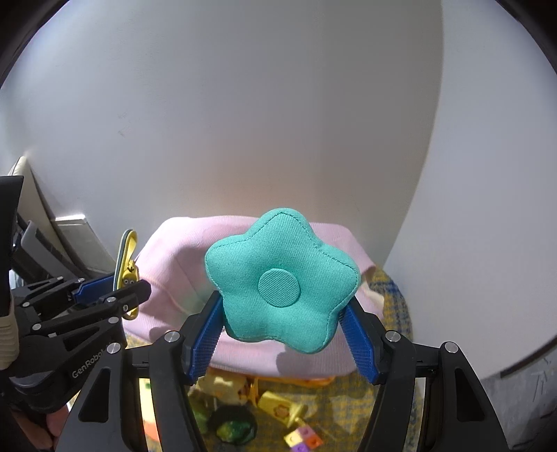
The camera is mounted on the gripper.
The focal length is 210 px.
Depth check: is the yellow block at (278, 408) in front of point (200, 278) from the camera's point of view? Yes
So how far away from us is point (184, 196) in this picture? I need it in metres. Around 0.399 m
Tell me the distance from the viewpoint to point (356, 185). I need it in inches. Around 14.0 in
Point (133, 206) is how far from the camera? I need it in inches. Around 16.7 in
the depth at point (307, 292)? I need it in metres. Around 0.099 m
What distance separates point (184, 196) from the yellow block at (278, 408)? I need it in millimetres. Around 409 mm
